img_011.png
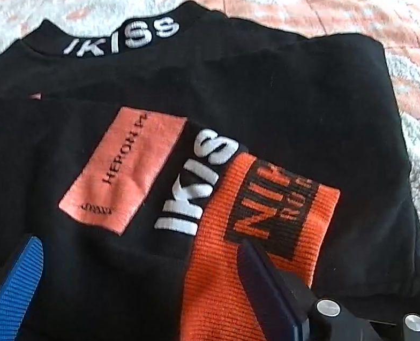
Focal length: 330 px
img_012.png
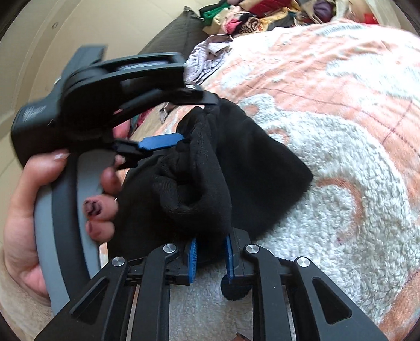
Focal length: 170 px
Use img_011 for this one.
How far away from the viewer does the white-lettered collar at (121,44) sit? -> roughly 0.229 metres
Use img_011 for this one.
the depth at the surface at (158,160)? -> roughly 0.160 metres
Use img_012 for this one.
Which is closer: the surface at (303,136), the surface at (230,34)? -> the surface at (303,136)
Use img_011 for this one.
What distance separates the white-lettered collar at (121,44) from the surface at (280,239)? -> roughly 0.183 metres
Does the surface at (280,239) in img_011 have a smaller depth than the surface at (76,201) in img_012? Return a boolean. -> false
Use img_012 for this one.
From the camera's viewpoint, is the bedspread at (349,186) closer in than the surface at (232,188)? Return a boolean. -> true
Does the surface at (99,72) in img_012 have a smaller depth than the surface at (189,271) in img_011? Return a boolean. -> true
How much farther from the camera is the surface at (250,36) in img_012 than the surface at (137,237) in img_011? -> 0.483 metres
